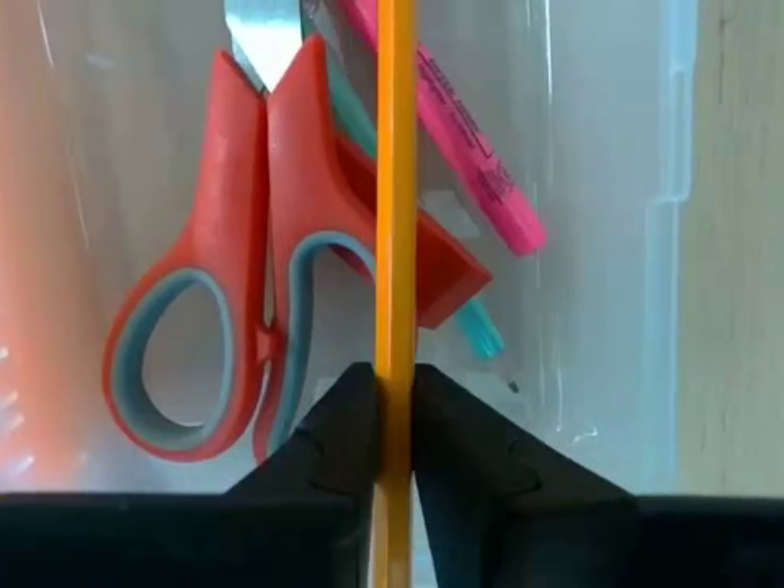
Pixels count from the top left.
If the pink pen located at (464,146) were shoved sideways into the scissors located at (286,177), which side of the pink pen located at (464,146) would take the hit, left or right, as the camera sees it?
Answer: left
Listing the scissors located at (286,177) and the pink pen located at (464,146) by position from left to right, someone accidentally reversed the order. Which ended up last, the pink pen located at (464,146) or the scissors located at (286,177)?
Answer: the scissors
